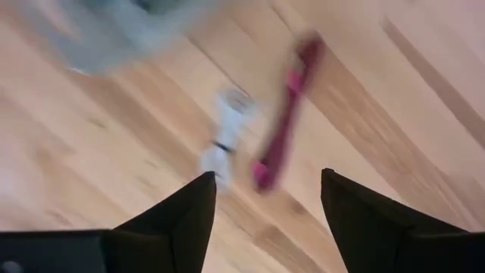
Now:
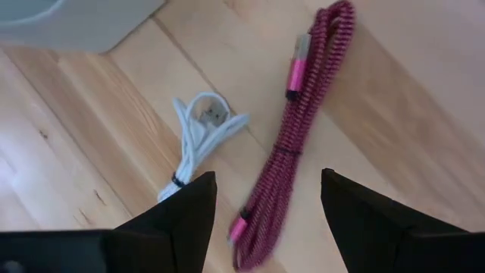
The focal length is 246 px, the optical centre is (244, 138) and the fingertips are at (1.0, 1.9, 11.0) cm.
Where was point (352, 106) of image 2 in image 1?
[323, 94]
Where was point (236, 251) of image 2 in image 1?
[256, 180]
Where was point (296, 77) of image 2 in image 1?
[291, 79]
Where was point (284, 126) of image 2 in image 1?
[284, 107]
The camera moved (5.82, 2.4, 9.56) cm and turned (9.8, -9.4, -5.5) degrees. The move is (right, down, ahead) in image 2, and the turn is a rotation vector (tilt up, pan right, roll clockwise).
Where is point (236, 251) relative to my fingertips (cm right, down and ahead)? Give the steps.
Match in image 1: (256, 180)
Lens distortion: small
Corrected for the turn = (256, 180) rotated by (-9.8, 9.4, 5.5) degrees = (292, 230)
Parallax in x = 292 - 236 = 56 px
Pixels from centre = 292 - 244 = 48 px
Depth = (focal length * move right - pixels from centre * move ahead) / parallax = (246 * 5.82 - 48 * 9.56) / 56 = (1431.72 - 458.88) / 56 = 972.84 / 56 = 17.4 cm
Right of the camera = (x - centre x) * depth / focal length = (236 - 244) * 17.4 / 246 = -0.6 cm
Down from the camera = (y - centre y) * depth / focal length = (251 - 138) * 17.4 / 246 = 8.0 cm
From the fingertips = (right, down, depth) - fingertips = (-0.6, 8.0, 17.4) - (1.0, 1.9, 11.0) = (-1.6, 6.1, 6.4) cm
Would the fingertips close on that exact spot? no
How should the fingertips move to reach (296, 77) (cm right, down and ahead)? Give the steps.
Match in image 1: (291, 79)
Lens distortion: small
Corrected for the turn = (291, 79) rotated by (-9.8, 9.4, 5.5) degrees = (337, 127)
Parallax in y = 127 - 77 = 50 px
Pixels from centre = 127 - 138 = -11 px
Depth = (focal length * move down - pixels from centre * move ahead) / parallax = (246 * 2.4 - (-11) * 9.56) / 50 = (590.4 - (-105.16)) / 50 = 695.56 / 50 = 13.9 cm
Right of the camera = (x - centre x) * depth / focal length = (296 - 244) * 13.9 / 246 = 2.9 cm
Down from the camera = (y - centre y) * depth / focal length = (77 - 138) * 13.9 / 246 = -3.4 cm
From the fingertips = (right, down, depth) - fingertips = (2.9, -3.4, 13.9) - (1.0, 1.9, 11.0) = (1.9, -5.3, 2.9) cm
Would the fingertips close on that exact spot? no
